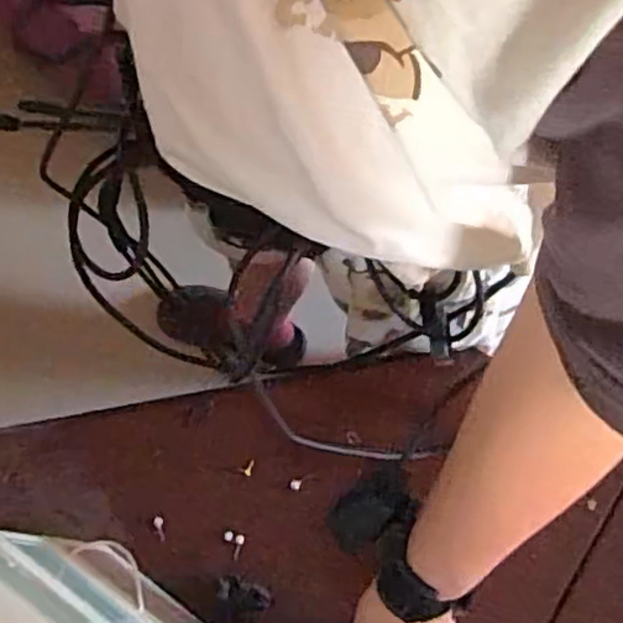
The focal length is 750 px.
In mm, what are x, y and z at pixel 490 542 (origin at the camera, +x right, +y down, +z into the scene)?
(99, 127, 408)

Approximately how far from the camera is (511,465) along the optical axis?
1.286ft

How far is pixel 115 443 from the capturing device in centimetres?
65.3

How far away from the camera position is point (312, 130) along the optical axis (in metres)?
0.35

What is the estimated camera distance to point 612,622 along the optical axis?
57.2cm

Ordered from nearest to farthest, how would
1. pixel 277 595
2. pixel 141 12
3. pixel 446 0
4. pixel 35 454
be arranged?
pixel 446 0
pixel 141 12
pixel 277 595
pixel 35 454

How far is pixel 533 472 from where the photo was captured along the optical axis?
38.3 centimetres

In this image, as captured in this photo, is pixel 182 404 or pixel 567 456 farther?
pixel 182 404

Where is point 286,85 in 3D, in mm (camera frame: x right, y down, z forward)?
(-10, -98, 328)

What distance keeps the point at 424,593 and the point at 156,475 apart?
0.26m

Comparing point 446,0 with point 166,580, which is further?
point 166,580

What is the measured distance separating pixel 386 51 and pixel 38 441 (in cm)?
49.5

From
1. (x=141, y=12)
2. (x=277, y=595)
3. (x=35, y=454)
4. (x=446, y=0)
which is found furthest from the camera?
(x=35, y=454)

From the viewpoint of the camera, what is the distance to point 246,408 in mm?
651

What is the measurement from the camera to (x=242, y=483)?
626 millimetres

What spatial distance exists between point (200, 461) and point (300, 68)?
0.40m

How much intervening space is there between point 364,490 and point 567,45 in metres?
0.48

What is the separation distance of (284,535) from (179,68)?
0.38 metres

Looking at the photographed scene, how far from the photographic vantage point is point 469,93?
26.8 centimetres

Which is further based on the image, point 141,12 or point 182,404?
point 182,404

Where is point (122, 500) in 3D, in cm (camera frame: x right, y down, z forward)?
(-15.1, 15.3, 62.9)

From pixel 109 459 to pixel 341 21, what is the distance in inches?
18.61

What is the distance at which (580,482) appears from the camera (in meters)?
0.36
